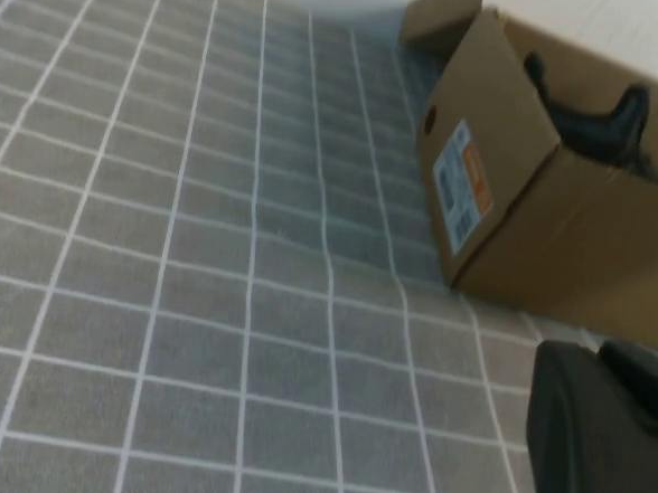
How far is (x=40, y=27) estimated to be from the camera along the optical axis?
48.7 cm

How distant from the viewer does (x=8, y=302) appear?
0.310 meters

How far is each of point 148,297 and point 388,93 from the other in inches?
14.58

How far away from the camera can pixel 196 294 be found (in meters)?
0.357

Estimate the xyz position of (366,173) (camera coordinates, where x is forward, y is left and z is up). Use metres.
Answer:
(0.514, -0.028, 0.055)

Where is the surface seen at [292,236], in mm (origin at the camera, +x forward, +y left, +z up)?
(424, 23, 6)

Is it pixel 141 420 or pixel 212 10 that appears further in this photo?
pixel 212 10

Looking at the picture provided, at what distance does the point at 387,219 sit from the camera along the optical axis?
0.478m

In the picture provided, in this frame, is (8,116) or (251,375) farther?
(8,116)

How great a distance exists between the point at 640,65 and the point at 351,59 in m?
0.347

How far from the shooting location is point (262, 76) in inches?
22.25

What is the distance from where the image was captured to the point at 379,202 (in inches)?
19.30

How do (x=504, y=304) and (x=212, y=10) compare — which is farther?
(x=212, y=10)

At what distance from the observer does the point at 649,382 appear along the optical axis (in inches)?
3.45

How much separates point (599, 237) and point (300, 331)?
190 millimetres

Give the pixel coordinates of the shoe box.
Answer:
(537, 210)

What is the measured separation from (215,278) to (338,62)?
1.128 ft

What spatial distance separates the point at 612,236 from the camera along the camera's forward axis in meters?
0.408

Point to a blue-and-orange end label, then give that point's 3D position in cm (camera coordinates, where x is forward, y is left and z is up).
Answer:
(464, 187), at (45.3, -9.1, 4.0)
